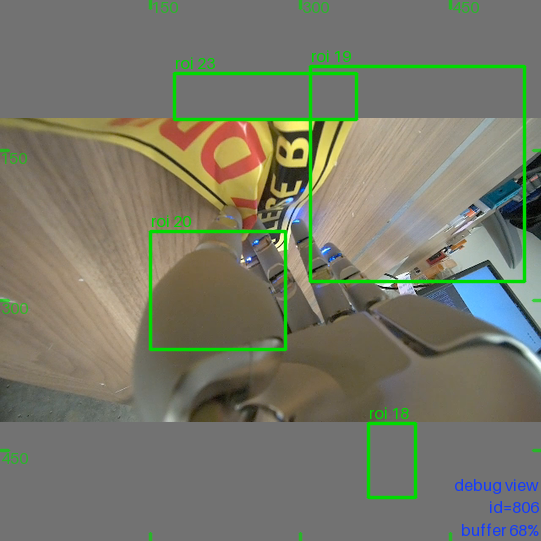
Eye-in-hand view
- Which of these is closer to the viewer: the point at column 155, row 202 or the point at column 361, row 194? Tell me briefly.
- It's the point at column 155, row 202.
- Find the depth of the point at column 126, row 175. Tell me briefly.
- About 10.3 cm.
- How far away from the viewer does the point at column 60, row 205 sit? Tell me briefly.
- About 10.2 cm.
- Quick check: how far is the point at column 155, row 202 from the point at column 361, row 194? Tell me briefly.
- Straight line: 17.9 cm.
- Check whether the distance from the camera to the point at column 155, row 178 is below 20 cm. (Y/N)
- Y
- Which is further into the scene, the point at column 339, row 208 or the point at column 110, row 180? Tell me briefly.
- That would be the point at column 339, row 208.
